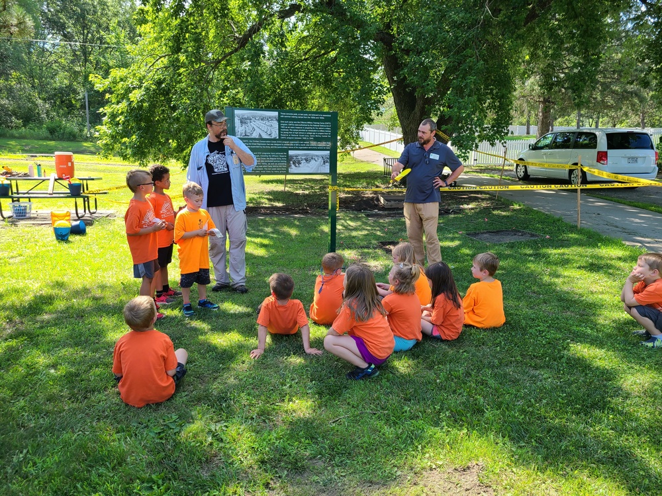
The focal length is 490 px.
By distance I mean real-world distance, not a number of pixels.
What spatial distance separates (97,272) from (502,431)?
5596 millimetres

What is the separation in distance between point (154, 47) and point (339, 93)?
17.1 feet

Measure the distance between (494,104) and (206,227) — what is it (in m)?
9.77

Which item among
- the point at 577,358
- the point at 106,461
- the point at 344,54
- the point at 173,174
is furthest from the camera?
the point at 173,174

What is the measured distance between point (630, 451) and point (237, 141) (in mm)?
4665

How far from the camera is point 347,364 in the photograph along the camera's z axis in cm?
415

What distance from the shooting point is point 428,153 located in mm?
6168

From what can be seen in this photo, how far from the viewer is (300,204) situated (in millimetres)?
12695

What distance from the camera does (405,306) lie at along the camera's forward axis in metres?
4.29

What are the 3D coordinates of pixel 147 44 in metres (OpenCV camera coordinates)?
(-5.01, -5.55, 13.39)

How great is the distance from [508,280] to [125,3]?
58.8 meters

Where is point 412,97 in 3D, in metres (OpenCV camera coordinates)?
(2.32, -4.27, 13.93)

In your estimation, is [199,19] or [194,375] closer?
[194,375]

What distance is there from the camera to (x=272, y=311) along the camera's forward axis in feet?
14.5

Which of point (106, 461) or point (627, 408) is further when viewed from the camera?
point (627, 408)

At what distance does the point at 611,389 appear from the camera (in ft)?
12.4

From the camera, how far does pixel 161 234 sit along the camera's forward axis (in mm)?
5387

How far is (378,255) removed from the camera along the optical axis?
764cm

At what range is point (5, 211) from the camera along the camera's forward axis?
1075cm

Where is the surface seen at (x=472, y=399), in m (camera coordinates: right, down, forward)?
(1.04, 1.12, 3.61)

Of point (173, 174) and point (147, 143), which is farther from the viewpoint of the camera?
point (173, 174)

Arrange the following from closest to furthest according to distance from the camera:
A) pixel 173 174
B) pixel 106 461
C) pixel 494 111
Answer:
1. pixel 106 461
2. pixel 494 111
3. pixel 173 174

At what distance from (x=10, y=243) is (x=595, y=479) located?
858 centimetres
